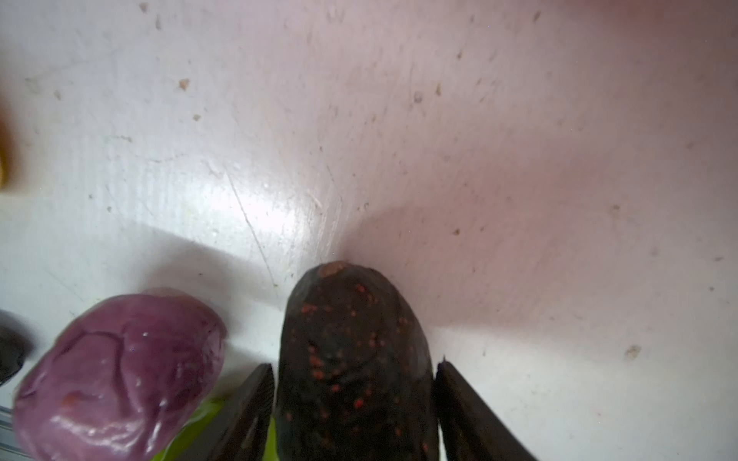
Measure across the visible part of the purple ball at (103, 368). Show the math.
Physical span ≈ 4.8 cm
Edges: (61, 333), (179, 430)
Apparent span = sqrt((179 - 61)^2 + (430 - 333)^2) = 153 px
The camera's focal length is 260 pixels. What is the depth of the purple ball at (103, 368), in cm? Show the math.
Distance = focal length * physical span / apparent span = 260 * 4.8 / 153 = 8.2 cm
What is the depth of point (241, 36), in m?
0.075
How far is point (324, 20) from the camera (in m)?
0.072
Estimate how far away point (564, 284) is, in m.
0.098
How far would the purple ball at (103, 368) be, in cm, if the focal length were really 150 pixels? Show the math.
Distance = focal length * physical span / apparent span = 150 * 4.8 / 153 = 4.7 cm
